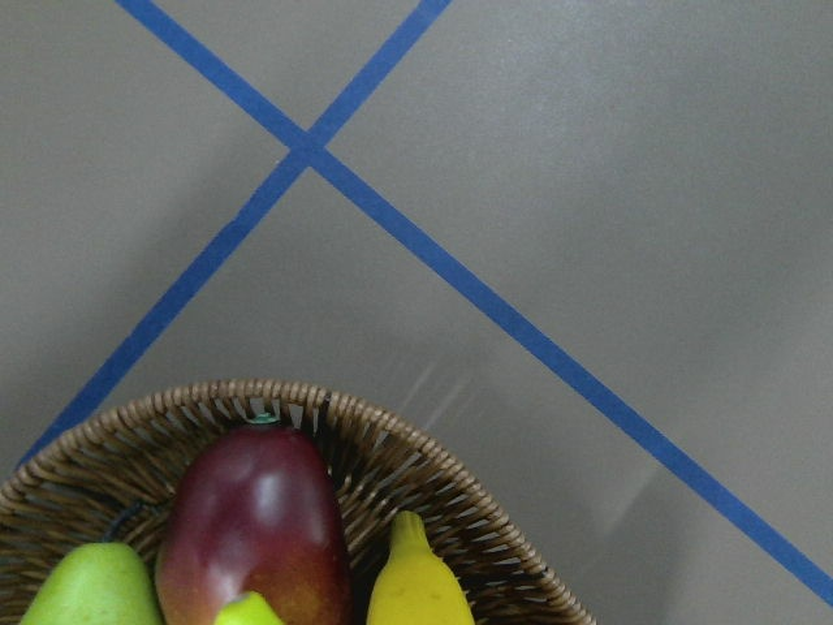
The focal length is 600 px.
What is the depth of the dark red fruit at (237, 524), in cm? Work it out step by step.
True span ~ 6.0 cm
Opposite edges: (168, 524), (341, 524)
Span in pixels = 341 - 168 = 173 px
Distance = focal length * true span / span in pixels = 600 * 6.0 / 173 = 20.8 cm
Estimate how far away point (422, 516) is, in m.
0.237
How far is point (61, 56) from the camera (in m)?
0.255
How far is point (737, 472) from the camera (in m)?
0.271
